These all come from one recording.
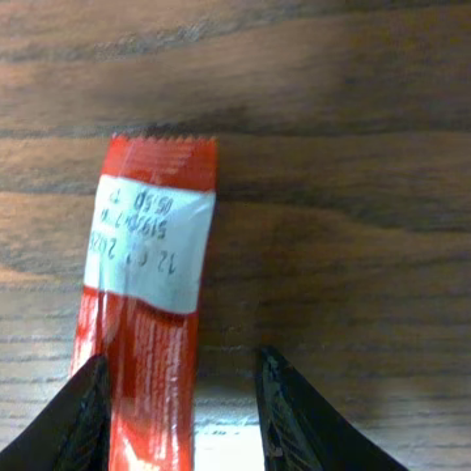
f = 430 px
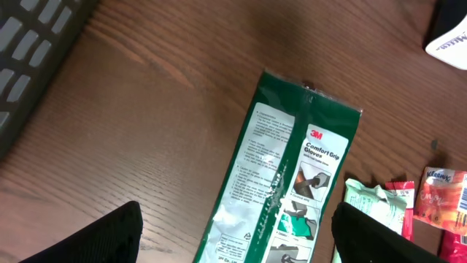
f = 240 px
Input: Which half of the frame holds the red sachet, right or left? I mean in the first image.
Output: Left
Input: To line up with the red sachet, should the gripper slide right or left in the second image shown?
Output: Right
